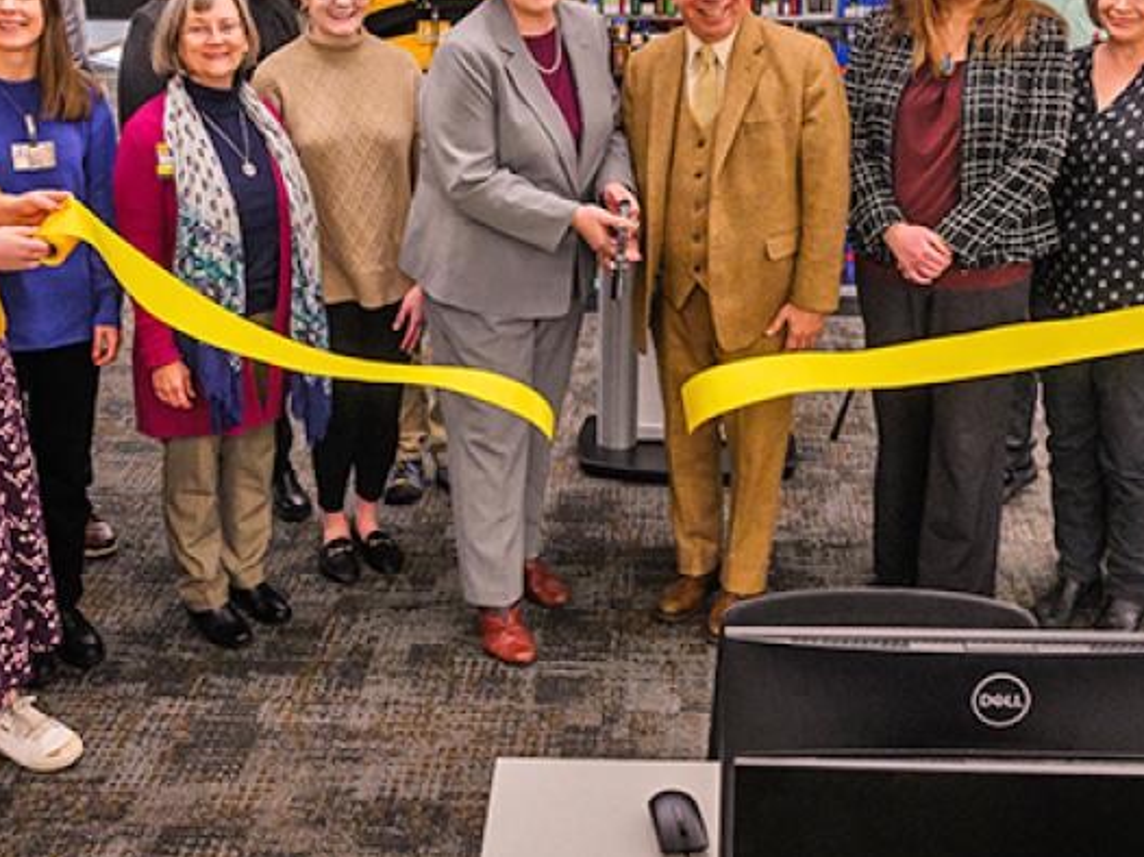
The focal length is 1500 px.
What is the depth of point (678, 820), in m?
1.791
